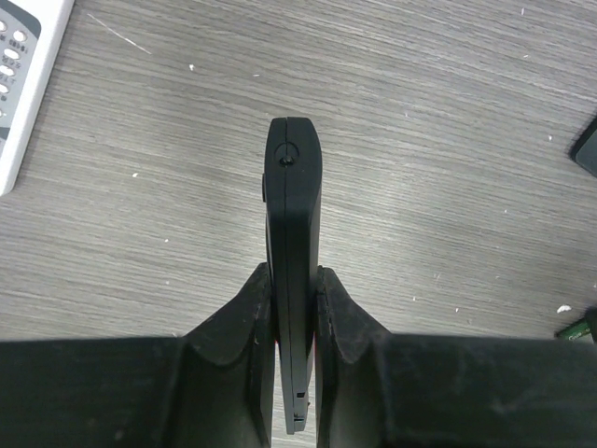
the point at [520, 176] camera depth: 262 millimeters
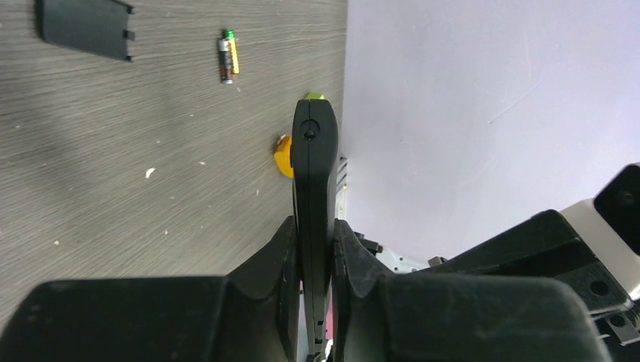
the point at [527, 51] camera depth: 592 millimeters
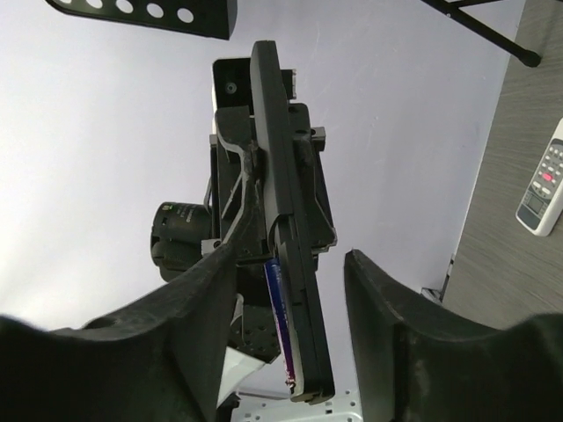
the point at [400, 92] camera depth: 664 millimeters
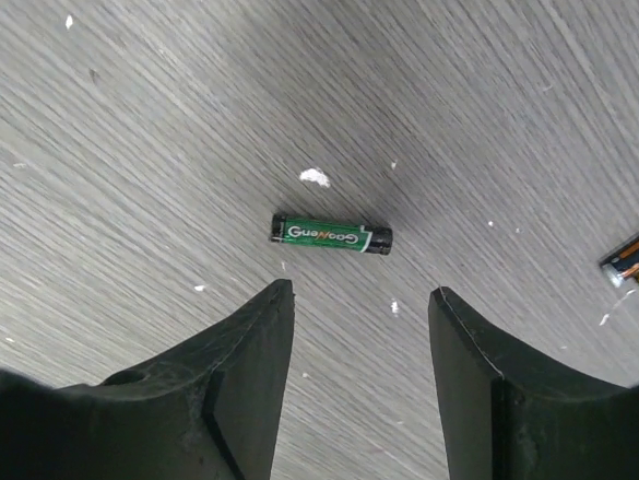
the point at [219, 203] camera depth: 168 millimeters
